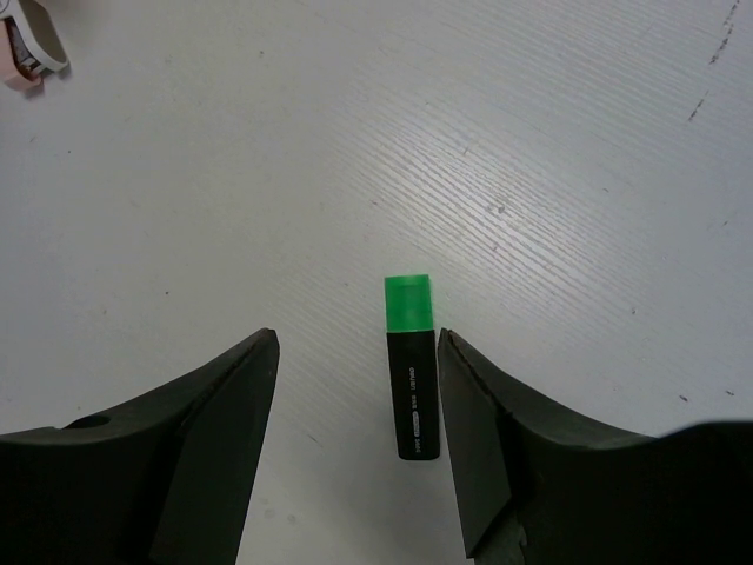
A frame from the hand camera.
How far left/right must the TCP travel to sit in line with the green-capped marker near (412, 341)?
=> Right 2.6 centimeters
How far must the jaws travel forward to reach the level of the green-capped marker near (412, 341)?
=> 5.9 centimeters
